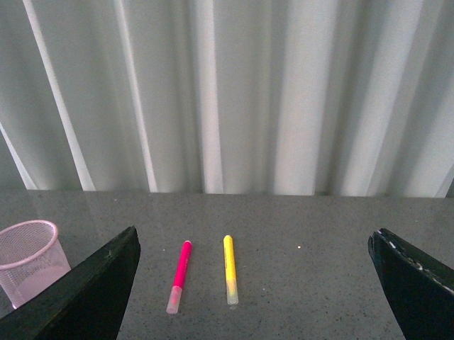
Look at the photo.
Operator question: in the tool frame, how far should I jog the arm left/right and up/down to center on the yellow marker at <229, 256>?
left: 0.2 inches / down: 11.2 inches

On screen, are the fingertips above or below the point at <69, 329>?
above

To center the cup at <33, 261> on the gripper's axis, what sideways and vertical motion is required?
left: 9.5 inches / down: 7.5 inches

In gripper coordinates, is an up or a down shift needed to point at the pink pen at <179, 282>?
down

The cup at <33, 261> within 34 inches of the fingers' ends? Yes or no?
yes

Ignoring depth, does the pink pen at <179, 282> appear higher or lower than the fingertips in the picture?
lower

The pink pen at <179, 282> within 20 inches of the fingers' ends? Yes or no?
yes

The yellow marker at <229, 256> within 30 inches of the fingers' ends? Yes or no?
yes

